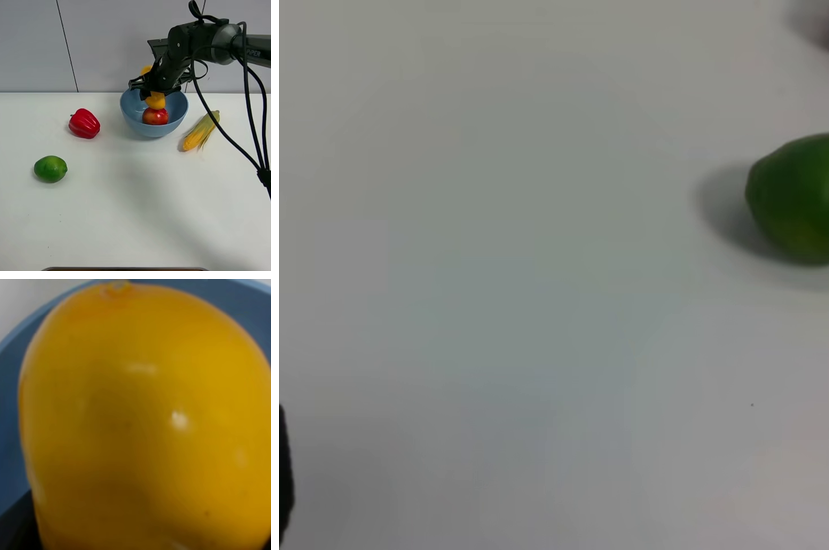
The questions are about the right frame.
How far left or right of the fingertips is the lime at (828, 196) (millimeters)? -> Should be 144 mm right.
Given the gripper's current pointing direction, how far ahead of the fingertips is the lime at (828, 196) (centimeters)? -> Around 17.8 cm to go.
